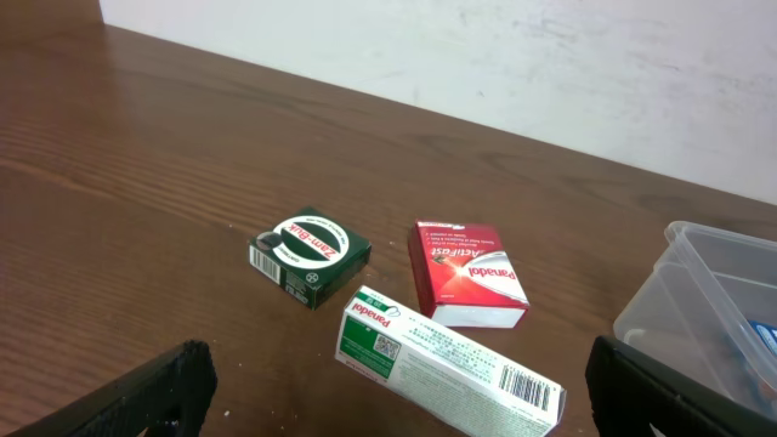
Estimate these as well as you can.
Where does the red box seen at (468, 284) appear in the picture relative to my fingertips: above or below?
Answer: above
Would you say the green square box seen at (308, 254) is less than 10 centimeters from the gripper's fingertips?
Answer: no
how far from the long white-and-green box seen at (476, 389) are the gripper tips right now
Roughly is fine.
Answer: roughly 0.13 meters
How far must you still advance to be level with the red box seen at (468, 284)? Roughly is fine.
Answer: roughly 0.16 meters
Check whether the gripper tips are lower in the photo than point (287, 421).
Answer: no
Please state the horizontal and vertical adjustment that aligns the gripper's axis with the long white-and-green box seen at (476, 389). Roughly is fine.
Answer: right by 0.04 meters / down by 0.09 meters
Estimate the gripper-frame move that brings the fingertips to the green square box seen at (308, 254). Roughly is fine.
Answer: left by 0.06 meters / down by 0.07 meters / forward by 0.17 meters
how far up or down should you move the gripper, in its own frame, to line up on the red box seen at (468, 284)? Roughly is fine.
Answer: down by 0.09 meters
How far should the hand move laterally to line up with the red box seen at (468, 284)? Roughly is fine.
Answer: right by 0.05 meters
